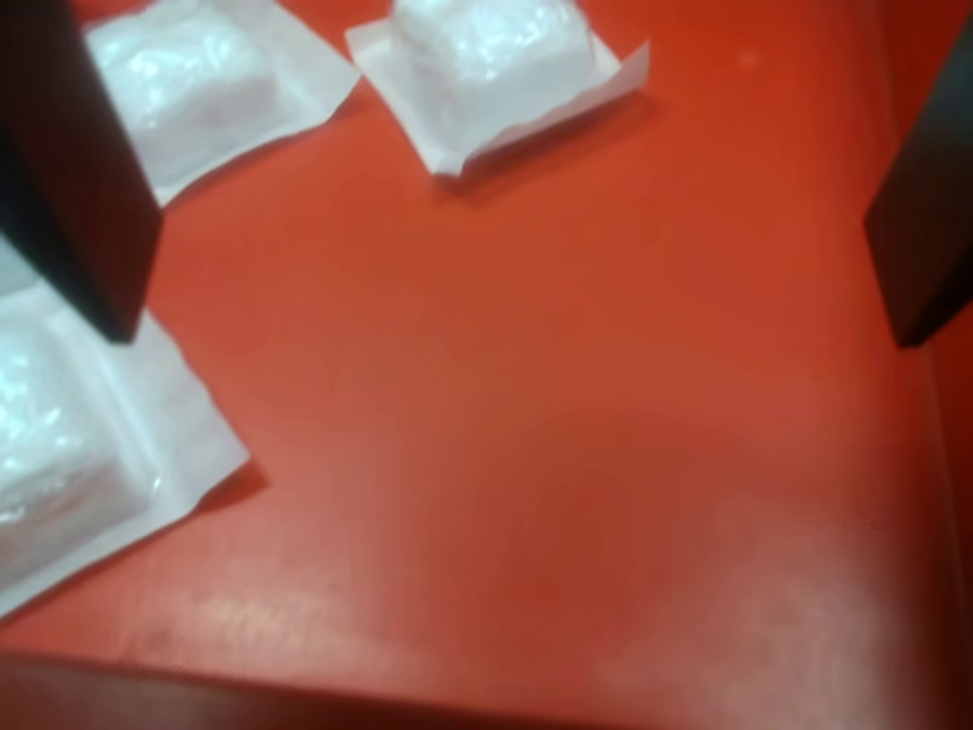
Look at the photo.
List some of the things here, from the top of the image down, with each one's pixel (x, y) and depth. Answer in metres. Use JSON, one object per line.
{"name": "white plastic wrapped package", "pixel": [464, 79], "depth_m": 0.260}
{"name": "white plastic wrapped package", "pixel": [195, 85], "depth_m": 0.266}
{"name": "white plastic wrapped package", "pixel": [104, 446], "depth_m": 0.206}

